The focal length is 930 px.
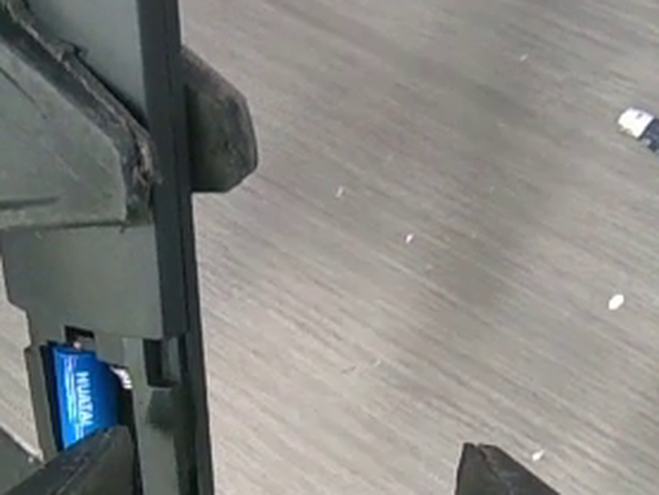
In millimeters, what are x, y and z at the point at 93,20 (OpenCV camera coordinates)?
(-34, -32, 137)

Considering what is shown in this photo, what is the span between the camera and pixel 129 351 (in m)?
0.152

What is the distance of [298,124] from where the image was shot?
0.383 metres

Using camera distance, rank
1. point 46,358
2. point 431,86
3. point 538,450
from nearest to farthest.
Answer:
point 46,358 → point 538,450 → point 431,86

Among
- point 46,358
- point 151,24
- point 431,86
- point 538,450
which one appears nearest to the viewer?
point 151,24

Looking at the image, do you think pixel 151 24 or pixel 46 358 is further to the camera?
pixel 46 358

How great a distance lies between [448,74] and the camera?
362 mm

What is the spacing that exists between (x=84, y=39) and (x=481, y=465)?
0.275 ft

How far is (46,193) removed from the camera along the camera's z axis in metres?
0.138

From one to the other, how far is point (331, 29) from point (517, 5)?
0.073 meters

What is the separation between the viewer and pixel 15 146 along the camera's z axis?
0.457ft

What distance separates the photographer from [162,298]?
0.146m

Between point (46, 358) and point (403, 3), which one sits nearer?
point (46, 358)

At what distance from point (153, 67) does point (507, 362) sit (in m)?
0.235

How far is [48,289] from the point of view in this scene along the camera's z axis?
0.158m

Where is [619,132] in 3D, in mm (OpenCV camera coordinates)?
(102, -40, 336)

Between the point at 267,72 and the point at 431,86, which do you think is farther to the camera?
the point at 267,72

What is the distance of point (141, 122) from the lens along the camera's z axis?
0.138m

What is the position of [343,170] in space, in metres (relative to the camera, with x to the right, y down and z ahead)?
(0.005, -0.030, 0.374)

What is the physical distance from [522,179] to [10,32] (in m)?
0.241

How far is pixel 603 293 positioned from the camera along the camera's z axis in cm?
33.3

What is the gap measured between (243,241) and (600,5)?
162mm

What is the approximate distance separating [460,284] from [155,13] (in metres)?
0.233
